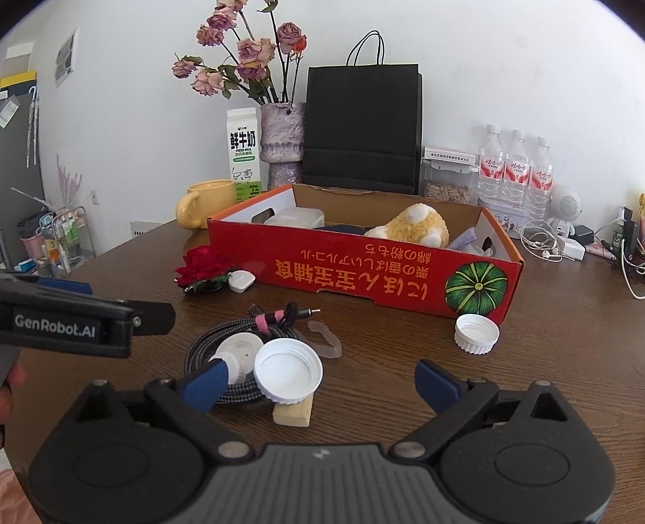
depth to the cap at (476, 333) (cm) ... 23.6
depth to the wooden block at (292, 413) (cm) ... 16.8
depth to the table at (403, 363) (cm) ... 22.1
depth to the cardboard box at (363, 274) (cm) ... 27.8
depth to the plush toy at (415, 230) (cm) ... 28.2
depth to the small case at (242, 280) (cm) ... 31.1
